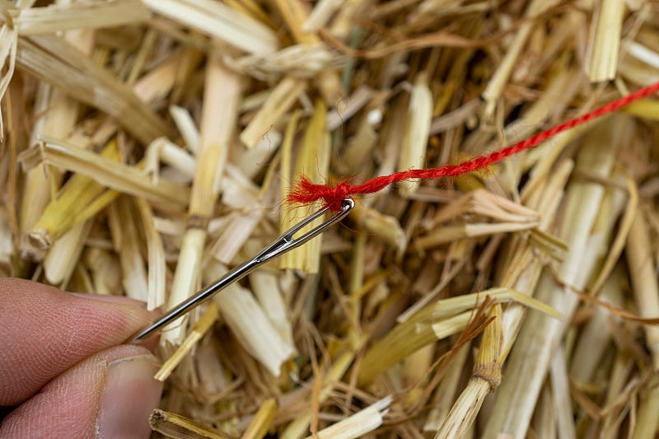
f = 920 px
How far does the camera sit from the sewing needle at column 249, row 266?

about 112 mm

